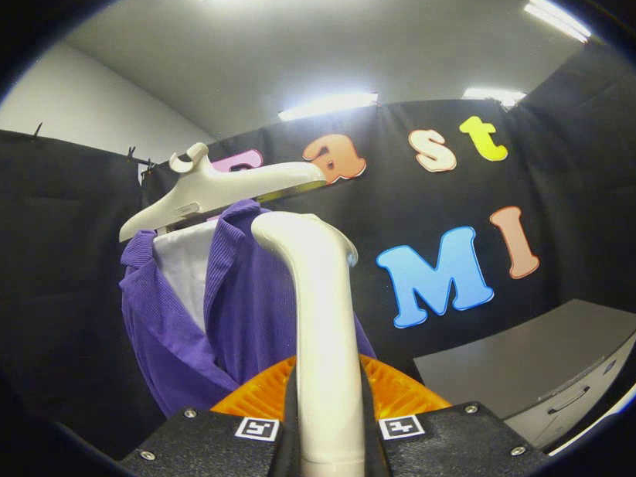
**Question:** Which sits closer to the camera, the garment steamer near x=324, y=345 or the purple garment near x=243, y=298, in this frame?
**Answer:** The garment steamer

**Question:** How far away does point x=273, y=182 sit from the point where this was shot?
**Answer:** Around 13.4 inches

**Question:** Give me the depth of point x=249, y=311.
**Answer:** Around 11.2 inches

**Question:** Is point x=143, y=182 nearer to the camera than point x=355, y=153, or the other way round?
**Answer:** Point x=355, y=153

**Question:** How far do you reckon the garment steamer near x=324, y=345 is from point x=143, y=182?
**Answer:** Around 58.0 inches

